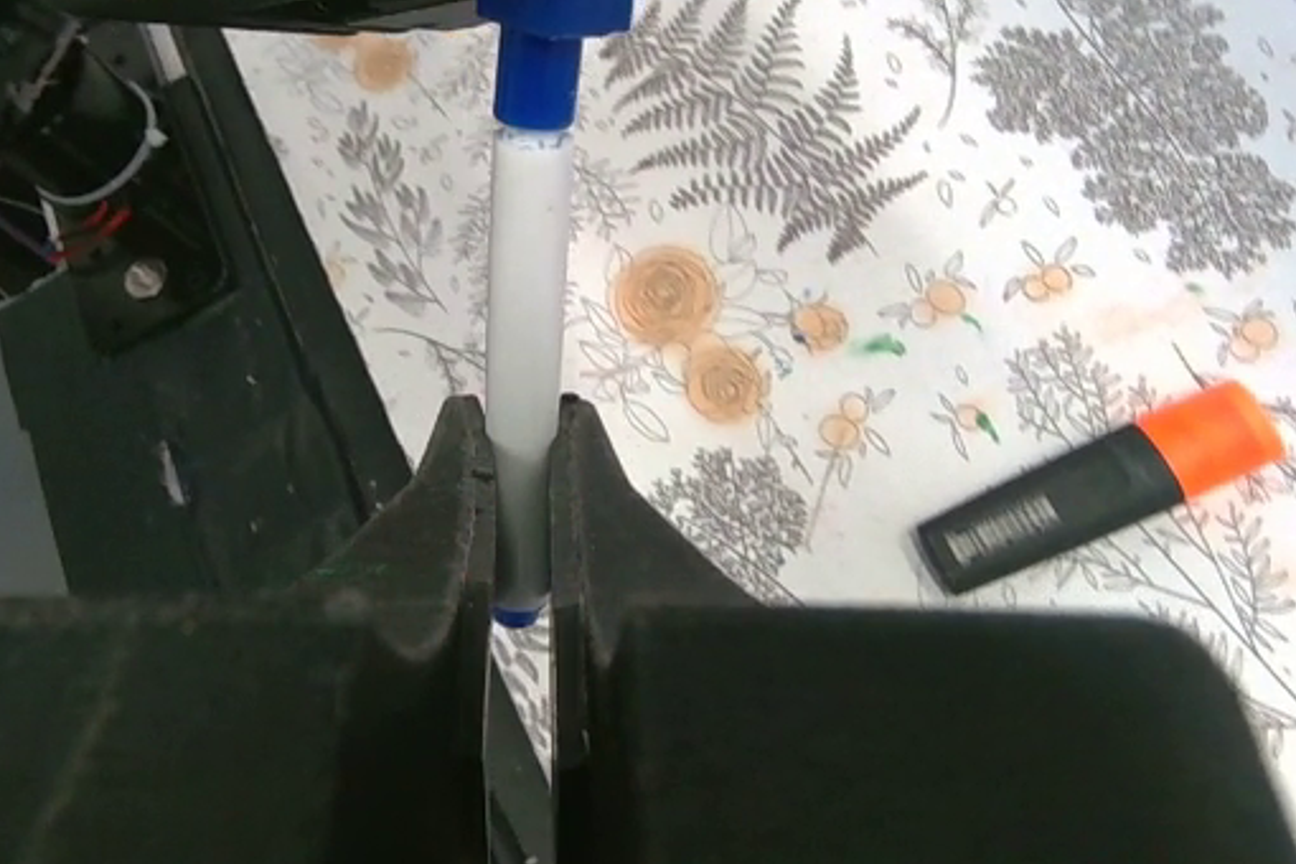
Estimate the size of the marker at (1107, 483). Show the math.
Real span ≈ 10.9 cm
Edge pixels: (925, 563), (1265, 414)
Span in pixels = √((1265 - 925)² + (563 - 414)²) = 371 px
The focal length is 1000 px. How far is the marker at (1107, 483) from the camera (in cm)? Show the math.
Distance from the camera = focal length × real span / span in pixels = 1000 × 10.9 / 371 = 29.4 cm
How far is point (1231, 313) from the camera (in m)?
0.320
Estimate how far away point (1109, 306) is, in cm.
33.0
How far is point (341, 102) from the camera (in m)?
0.447
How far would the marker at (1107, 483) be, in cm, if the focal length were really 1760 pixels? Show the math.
Distance from the camera = focal length × real span / span in pixels = 1760 × 10.9 / 371 = 51.7 cm
